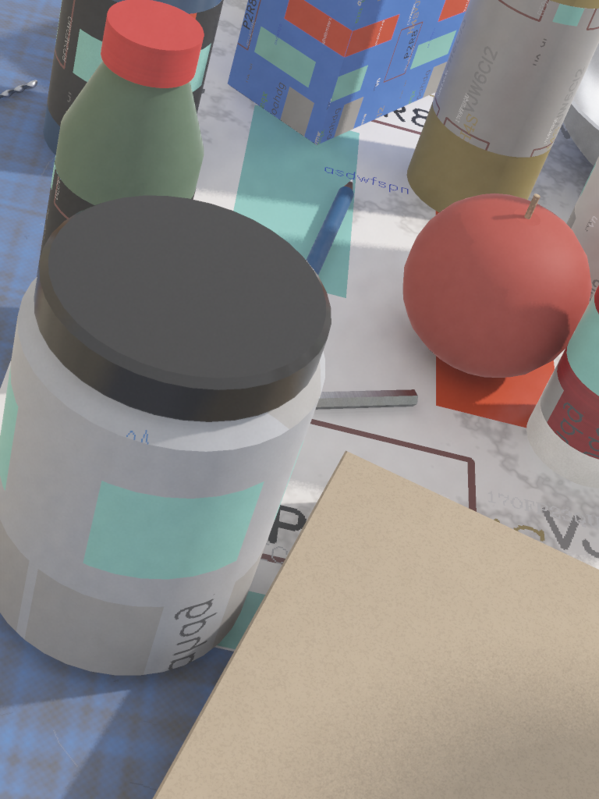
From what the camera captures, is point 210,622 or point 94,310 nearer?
point 94,310

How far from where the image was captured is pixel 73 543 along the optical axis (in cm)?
35.0

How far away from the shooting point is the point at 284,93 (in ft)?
2.09

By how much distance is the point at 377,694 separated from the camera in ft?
1.24

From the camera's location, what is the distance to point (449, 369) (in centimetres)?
53.9

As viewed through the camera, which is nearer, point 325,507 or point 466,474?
point 325,507

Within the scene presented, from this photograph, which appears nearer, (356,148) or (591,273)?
(591,273)

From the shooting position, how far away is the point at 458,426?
0.52 metres

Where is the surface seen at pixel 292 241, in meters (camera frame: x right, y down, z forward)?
(-0.003, -0.069, 0.576)

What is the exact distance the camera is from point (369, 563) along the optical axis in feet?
1.36

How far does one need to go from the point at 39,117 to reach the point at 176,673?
0.30m

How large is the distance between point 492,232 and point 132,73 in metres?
0.16

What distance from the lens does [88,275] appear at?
1.082 feet

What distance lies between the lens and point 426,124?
62.1 centimetres

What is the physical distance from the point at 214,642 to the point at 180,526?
2.76 inches

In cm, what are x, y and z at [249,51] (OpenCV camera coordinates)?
(-2.4, -17.0, 64.1)

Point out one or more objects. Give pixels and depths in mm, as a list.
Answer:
- jar (152,428): 321 mm

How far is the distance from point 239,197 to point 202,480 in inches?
11.10
